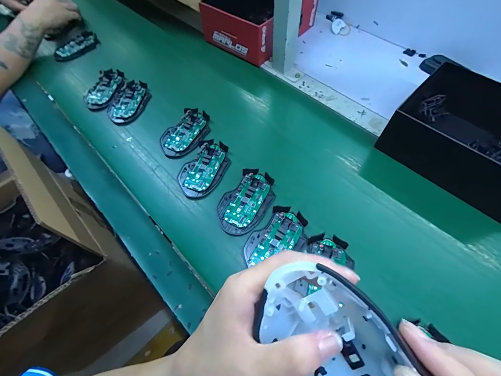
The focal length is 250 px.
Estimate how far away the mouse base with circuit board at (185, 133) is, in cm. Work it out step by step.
Edges: (204, 111), (165, 155)
Actual size ≈ 11.4 cm
Size in the image = √((204 - 165)² + (155 - 111)²) = 59 px
Distance from the camera = focal length × actual size / size in the image = 250 × 11.4 / 59 = 48.3 cm
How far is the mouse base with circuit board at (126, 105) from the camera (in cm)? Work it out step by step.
Edges: (142, 82), (115, 124)
Actual size ≈ 10.7 cm
Size in the image = √((142 - 115)² + (124 - 82)²) = 50 px
Distance from the camera = focal length × actual size / size in the image = 250 × 10.7 / 50 = 53.5 cm
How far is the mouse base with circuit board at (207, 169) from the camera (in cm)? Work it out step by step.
Edges: (225, 144), (184, 195)
Actual size ≈ 11.4 cm
Size in the image = √((225 - 184)² + (195 - 144)²) = 65 px
Distance from the camera = focal length × actual size / size in the image = 250 × 11.4 / 65 = 43.8 cm
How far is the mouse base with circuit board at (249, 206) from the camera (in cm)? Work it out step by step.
Edges: (268, 174), (223, 231)
Actual size ≈ 11.7 cm
Size in the image = √((268 - 223)² + (231 - 174)²) = 73 px
Distance from the camera = focal length × actual size / size in the image = 250 × 11.7 / 73 = 40.1 cm
